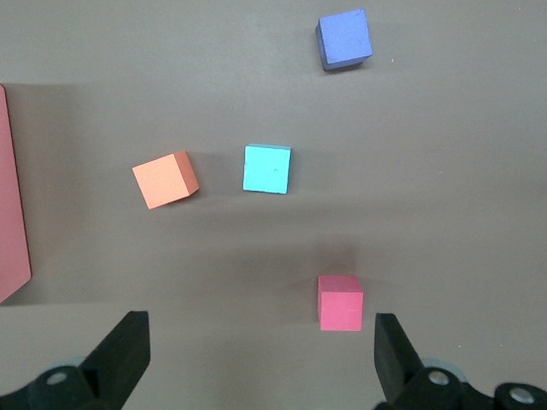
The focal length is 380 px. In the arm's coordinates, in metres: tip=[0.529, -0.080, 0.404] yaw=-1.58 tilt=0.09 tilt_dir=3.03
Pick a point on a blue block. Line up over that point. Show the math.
Blue block: at (345, 46)
Where the gripper would land: (282, 178)
Offset right in the picture ≈ 0.082 m
Offset up in the picture ≈ 0.168 m
Picture right, in the arm's axes = (cos(yaw), sin(yaw)) = (cos(-1.58), sin(-1.58)) = (-0.009, -1.000)
Picture up, in the arm's axes = (-sin(yaw), cos(yaw)) = (1.000, -0.009)
Move = offset right · picture right + offset up · picture up = 0.082 · (-0.009, -1.000) + 0.168 · (1.000, -0.009) = (0.167, -0.084) m
Goal = tip + move = (0.529, -0.080) + (0.167, -0.084) = (0.696, -0.164) m
Distance to move = √(0.167² + (-0.084)²) = 0.187 m
Lined up before the move (within 0.02 m)? 0.187 ≥ 0.02, so no
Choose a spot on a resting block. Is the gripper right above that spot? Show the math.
Resting block: at (340, 295)
Where the gripper would land: (282, 178)
Offset right in the picture ≈ 0.078 m
Offset up in the picture ≈ -0.168 m
Picture right, in the arm's axes = (cos(yaw), sin(yaw)) = (cos(-1.58), sin(-1.58)) = (-0.009, -1.000)
Picture up, in the arm's axes = (-sin(yaw), cos(yaw)) = (1.000, -0.009)
Move = offset right · picture right + offset up · picture up = 0.078 · (-0.009, -1.000) + (-0.168) · (1.000, -0.009) = (-0.169, -0.076) m
Goal = tip + move = (0.529, -0.080) + (-0.169, -0.076) = (0.360, -0.156) m
Distance to move = √((-0.169)² + (-0.076)²) = 0.185 m
Lined up (within 0.02 m)? 0.185 ≥ 0.02, so no
